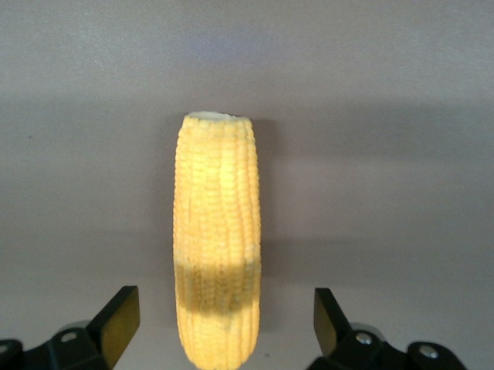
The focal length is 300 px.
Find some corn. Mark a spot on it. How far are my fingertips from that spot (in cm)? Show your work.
Where the fingertips would meet: pixel (229, 294), depth: about 16.4 cm
Corn: pixel (217, 215), depth: about 13.7 cm
Ahead = object depth - fingertip depth = 13.7 - 16.4 = -2.7 cm
Right of the fingertips: about -0.4 cm
Down from the fingertips: about -4.6 cm
Distance = sqrt(ahead^2 + right^2 + down^2) = sqrt((-2.7)^2 + (-0.4)^2 + (-4.6)^2) = 5.3 cm
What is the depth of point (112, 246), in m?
0.204
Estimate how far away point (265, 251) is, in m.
0.199
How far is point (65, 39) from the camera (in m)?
0.163
